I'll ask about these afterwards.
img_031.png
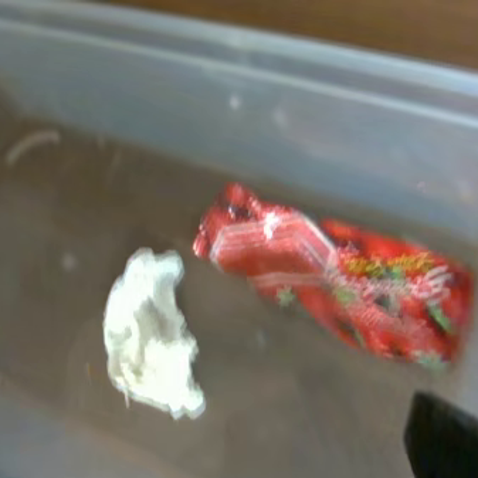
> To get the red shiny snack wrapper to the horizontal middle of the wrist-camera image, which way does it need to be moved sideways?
Left.
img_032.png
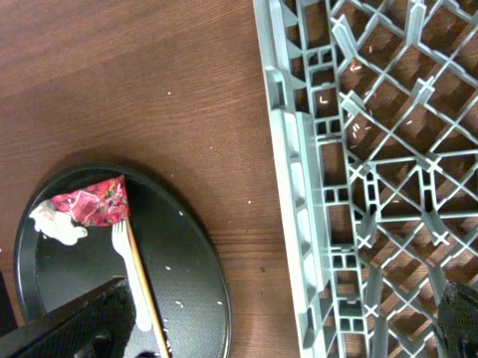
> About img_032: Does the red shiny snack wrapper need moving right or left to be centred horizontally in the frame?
Right.
